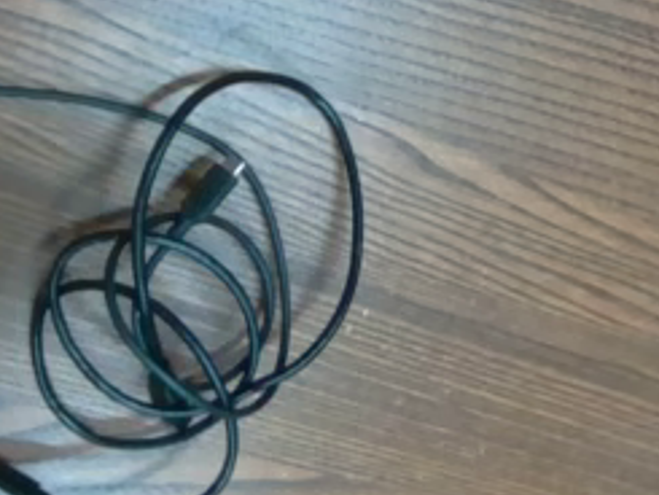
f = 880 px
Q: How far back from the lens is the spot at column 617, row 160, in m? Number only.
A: 0.424
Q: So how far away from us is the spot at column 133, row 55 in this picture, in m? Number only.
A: 0.345
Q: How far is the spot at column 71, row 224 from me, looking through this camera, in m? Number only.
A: 0.352
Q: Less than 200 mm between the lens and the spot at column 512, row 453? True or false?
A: False.
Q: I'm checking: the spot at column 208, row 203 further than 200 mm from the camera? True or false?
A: True.
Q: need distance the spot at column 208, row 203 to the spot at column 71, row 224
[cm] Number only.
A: 5.6
